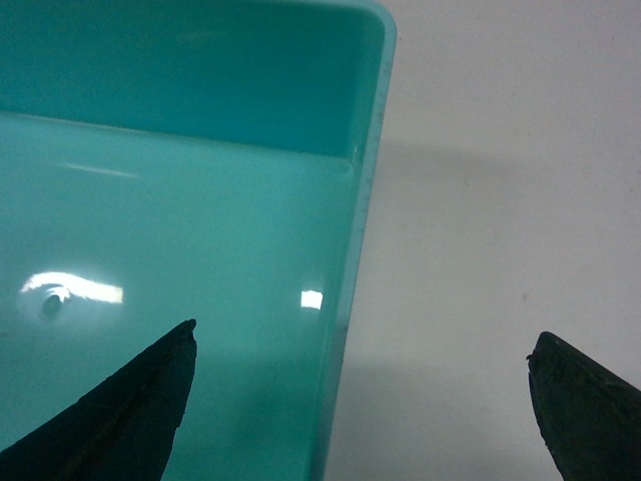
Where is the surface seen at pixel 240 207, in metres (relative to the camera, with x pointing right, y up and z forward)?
(-0.048, 0.022, 0.222)

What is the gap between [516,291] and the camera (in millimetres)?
209

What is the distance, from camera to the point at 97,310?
0.209 meters

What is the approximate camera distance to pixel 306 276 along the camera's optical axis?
8.36 inches

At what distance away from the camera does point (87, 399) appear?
73 mm

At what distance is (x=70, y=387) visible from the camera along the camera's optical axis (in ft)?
0.654

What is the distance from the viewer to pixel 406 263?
0.215m

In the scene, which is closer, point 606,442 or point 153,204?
point 606,442

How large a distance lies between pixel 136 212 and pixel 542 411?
212 millimetres

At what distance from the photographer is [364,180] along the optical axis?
12.4 centimetres

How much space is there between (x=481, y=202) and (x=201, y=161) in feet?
0.527

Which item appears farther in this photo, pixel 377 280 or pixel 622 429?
pixel 377 280

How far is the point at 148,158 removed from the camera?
23.0 centimetres

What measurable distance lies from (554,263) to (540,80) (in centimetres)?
11.9

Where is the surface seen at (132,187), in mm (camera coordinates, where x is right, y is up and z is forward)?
(-111, 34, 226)

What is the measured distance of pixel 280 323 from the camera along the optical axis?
0.675 feet

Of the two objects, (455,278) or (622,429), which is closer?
(622,429)

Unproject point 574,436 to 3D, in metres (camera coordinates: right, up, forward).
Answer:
(0.052, -0.040, 0.083)

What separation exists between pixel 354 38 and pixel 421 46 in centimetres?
14.0

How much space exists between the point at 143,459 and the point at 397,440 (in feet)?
0.465

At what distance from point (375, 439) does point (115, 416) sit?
0.491 ft
